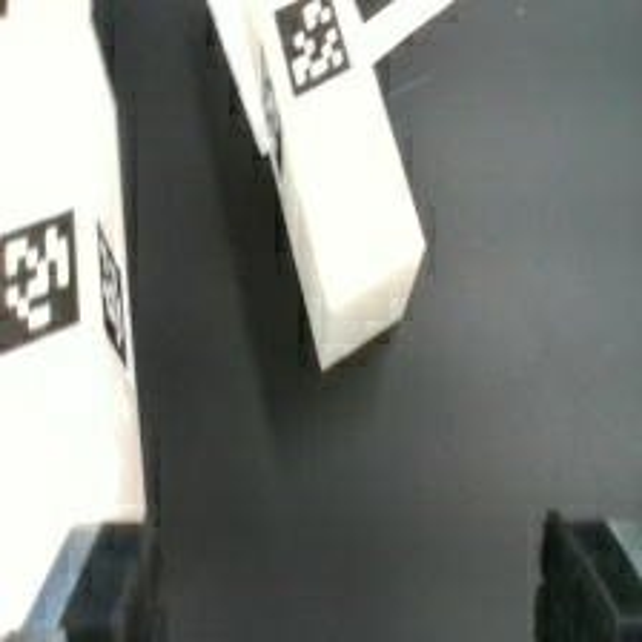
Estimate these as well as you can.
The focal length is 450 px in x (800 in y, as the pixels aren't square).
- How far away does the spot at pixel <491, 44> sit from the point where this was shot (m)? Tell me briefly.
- That's 0.184 meters.
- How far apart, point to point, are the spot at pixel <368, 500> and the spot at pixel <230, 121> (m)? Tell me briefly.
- I get 0.092 meters.
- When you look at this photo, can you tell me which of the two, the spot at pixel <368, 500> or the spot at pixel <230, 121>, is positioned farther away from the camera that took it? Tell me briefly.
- The more distant is the spot at pixel <230, 121>.
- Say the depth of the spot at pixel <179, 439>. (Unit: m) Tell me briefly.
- Looks like 0.141 meters.
